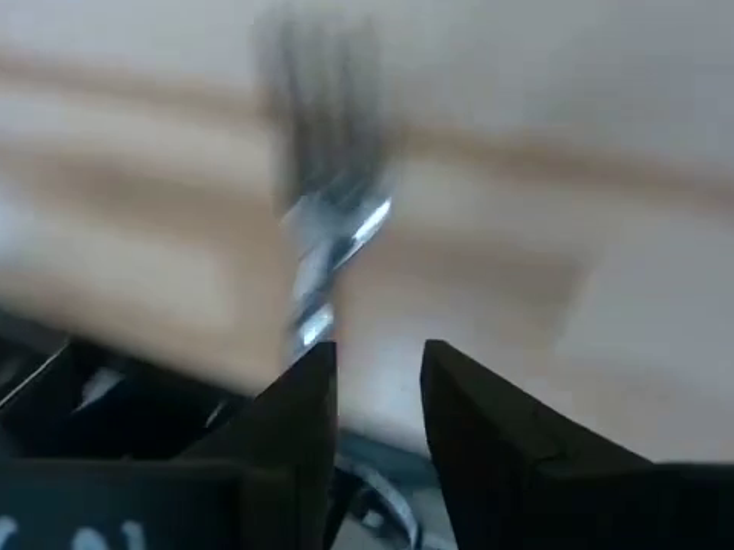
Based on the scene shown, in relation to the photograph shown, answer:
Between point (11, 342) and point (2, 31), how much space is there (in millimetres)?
137

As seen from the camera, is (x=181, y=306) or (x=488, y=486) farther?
(x=181, y=306)

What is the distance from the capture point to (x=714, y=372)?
0.126 m

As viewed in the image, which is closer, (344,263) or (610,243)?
(610,243)

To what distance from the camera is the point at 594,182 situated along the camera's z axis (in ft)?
0.365

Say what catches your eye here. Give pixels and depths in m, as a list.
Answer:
- tines (328, 168): 0.129 m
- fork (326, 207): 0.136 m

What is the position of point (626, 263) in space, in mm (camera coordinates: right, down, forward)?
(60, -3, 118)

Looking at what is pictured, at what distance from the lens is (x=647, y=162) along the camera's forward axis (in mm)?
106

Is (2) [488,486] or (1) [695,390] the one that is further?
(1) [695,390]

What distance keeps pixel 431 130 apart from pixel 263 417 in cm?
7.8

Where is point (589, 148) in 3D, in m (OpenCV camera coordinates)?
(0.047, -0.027, 0.108)

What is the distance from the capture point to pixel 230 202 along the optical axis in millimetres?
145

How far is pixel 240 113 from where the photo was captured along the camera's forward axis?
0.128 metres

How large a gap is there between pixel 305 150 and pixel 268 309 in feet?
0.195

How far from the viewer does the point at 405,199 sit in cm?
12.7

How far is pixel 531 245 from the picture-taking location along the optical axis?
12.4 cm

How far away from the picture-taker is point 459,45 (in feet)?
0.344

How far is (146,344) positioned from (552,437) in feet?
0.578
